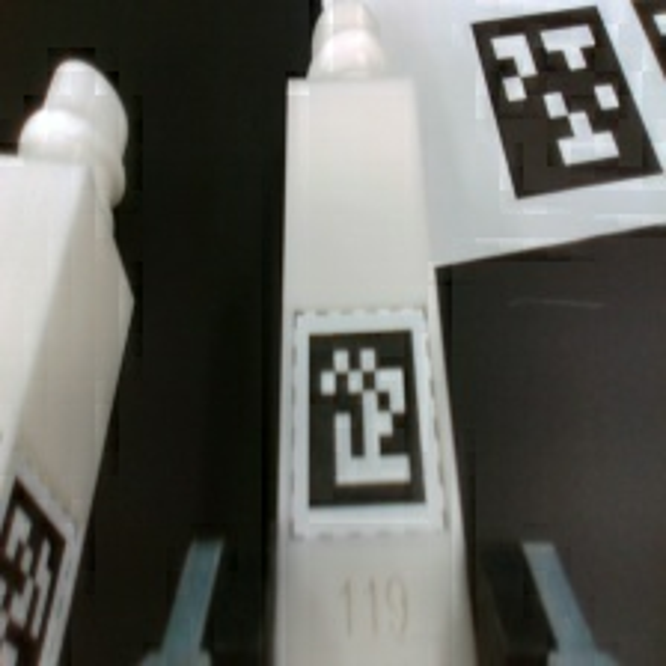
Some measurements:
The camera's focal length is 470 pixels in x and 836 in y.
The camera sees point <7, 280> at a depth of 9 centimeters.
The camera is separated from point <441, 254> by 14 centimeters.
Depth comparison of point <257, 325> and point <16, 316>: the farther is point <257, 325>.
The camera is separated from point <10, 628> by 9 centimeters.
Relative to the camera, point <593, 500> sits at a depth of 11 centimeters.
Relative to the camera, point <533, 480> sits at a depth of 11 centimeters.
